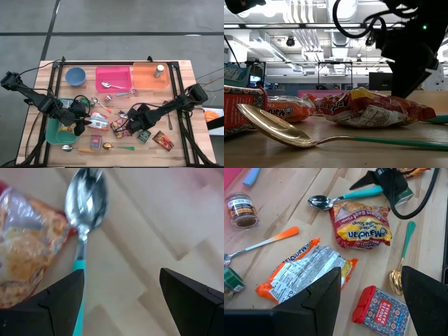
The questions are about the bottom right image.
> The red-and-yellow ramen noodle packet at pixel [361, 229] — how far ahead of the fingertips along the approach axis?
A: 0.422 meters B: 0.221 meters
B: 0.221 meters
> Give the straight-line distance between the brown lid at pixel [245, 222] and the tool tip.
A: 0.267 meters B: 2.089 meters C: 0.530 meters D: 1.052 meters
A: 0.267 meters
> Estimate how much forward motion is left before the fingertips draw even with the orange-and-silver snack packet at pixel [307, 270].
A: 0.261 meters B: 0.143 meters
B: 0.143 meters
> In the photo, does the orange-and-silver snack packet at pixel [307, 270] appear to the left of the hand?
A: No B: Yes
B: Yes
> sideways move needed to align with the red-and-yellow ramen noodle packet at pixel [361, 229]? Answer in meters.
0.001 meters to the left
